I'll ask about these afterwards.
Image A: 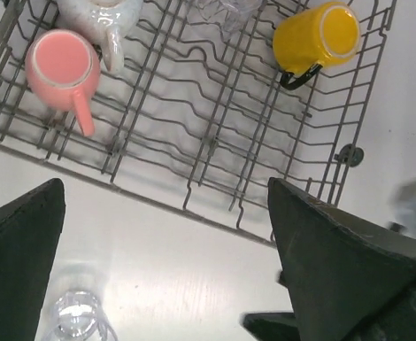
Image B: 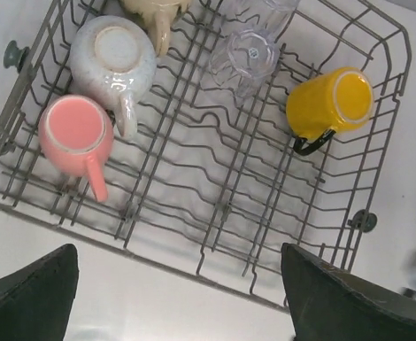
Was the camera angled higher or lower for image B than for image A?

higher

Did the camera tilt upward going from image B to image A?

no

